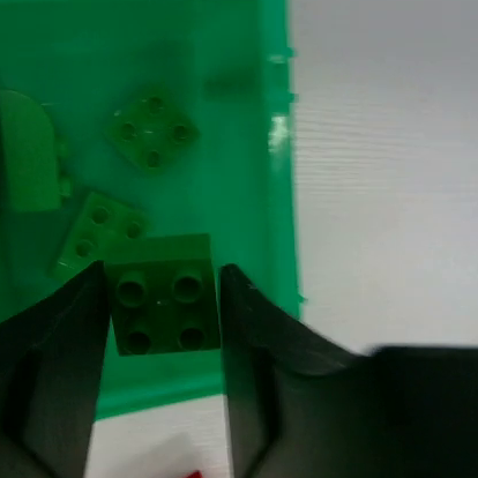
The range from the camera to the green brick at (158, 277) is 13 centimetres.
